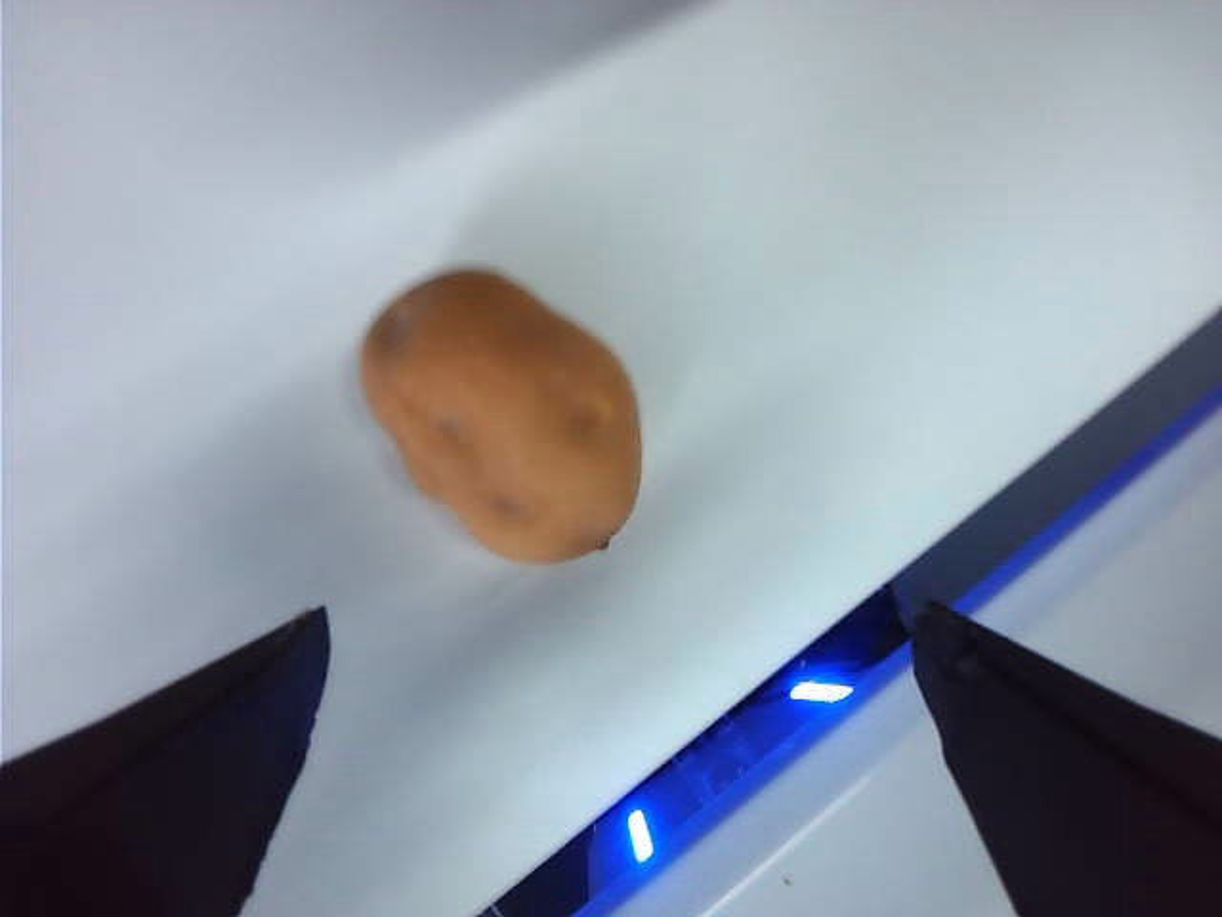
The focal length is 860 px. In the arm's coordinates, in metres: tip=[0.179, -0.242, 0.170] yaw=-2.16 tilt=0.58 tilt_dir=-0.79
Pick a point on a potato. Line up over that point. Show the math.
Potato: at (506, 405)
Where the gripper would land: (565, 638)
Offset right in the image ~ -0.020 m
Offset up in the image ~ 0.057 m
Image right, in the arm's axes = (cos(yaw), sin(yaw)) = (cos(-2.16), sin(-2.16)) = (-0.556, -0.831)
Image up, in the arm's axes = (-sin(yaw), cos(yaw)) = (0.831, -0.556)
Move = offset right * image right + offset up * image up = -0.020 * (-0.556, -0.831) + 0.057 * (0.831, -0.556) = (0.058, -0.015) m
New position = tip + move = (0.179, -0.242) + (0.058, -0.015) = (0.237, -0.257) m
Length of the move = sqrt(0.058**2 + (-0.015)**2) = 0.060 m
Already lined up (within 0.02 m)? 0.060 >= 0.02, so no
